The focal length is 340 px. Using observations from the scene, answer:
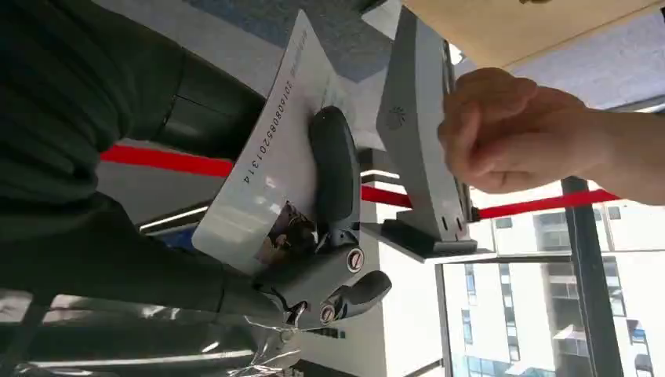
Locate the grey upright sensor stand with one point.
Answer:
[420, 150]

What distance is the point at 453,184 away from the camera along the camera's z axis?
4.339 ft

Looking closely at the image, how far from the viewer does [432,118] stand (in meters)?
1.306

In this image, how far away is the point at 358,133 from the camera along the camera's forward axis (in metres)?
2.918
